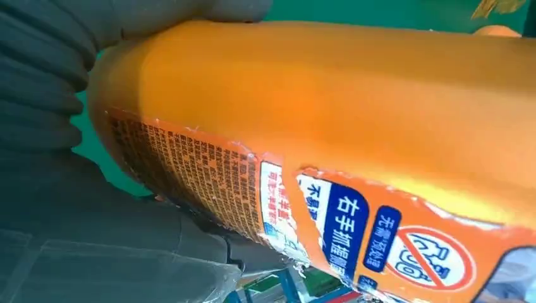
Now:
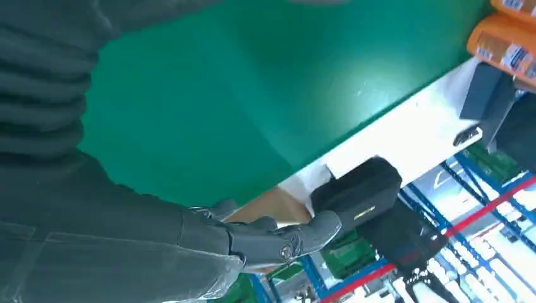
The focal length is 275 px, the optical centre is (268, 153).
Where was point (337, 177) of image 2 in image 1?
hidden
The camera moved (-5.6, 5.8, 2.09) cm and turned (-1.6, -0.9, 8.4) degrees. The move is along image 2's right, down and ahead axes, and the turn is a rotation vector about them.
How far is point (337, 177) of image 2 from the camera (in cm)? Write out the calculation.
Same point in image 1: hidden, so can't triangulate
Depth ≈ 79.1 cm
